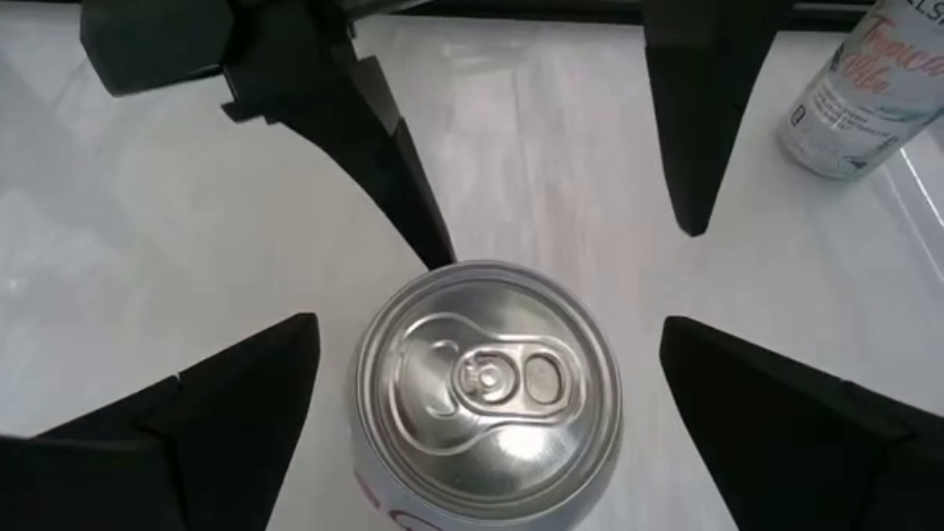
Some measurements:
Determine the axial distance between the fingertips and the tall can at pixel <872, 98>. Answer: Around 16.9 centimetres
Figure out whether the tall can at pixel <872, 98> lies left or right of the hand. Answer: Right
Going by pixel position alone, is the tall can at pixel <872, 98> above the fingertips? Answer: Yes
